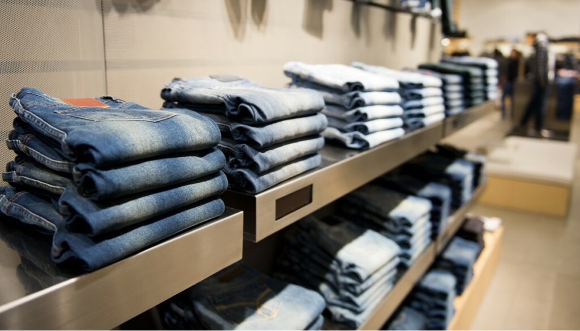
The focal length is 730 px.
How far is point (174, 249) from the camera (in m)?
1.08
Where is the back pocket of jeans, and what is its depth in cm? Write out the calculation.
Position in the image: (117, 114)
Edge pixels: (54, 112), (176, 115)
Apparent size = sqrt((176 - 54)**2 + (115 - 112)**2) = 122 px
True size ~ 18.2 cm
Distance from the camera = focal length * true size / apparent size = 730 * 18.2 / 122 = 108.9 cm
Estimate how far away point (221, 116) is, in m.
1.33
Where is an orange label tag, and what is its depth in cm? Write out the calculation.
Position in the image: (86, 102)
Edge pixels: (62, 99), (107, 104)
Apparent size = sqrt((107 - 62)**2 + (104 - 99)**2) = 45 px
True size ~ 7.6 cm
Distance from the camera = focal length * true size / apparent size = 730 * 7.6 / 45 = 123.3 cm
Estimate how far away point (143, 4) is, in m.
1.45
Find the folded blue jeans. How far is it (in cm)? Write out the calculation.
Position in the image: (117, 175)
Edge pixels: (5, 181), (225, 163)
Apparent size = sqrt((225 - 5)**2 + (181 - 163)**2) = 221 px
True size ~ 31.5 cm
Distance from the camera = focal length * true size / apparent size = 730 * 31.5 / 221 = 104.0 cm
